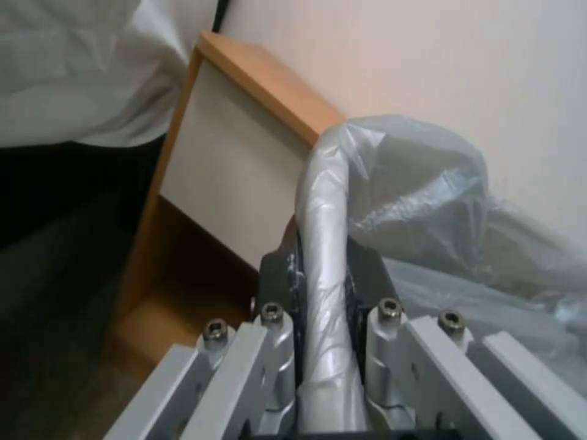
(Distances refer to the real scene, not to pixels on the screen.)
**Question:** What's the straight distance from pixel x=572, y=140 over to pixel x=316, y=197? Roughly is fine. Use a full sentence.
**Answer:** In the real scene, pixel x=572, y=140 and pixel x=316, y=197 are separated by 30 in, point to point.

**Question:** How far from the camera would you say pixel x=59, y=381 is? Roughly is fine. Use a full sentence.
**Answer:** Pixel x=59, y=381 has a depth from the camera of 17 in.

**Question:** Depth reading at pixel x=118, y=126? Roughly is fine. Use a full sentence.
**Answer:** Pixel x=118, y=126 sits 14 in from the camera.

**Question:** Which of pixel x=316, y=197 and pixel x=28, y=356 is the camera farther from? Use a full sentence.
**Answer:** Between pixel x=28, y=356 and pixel x=316, y=197, the one that lies farther from the camera is pixel x=28, y=356.

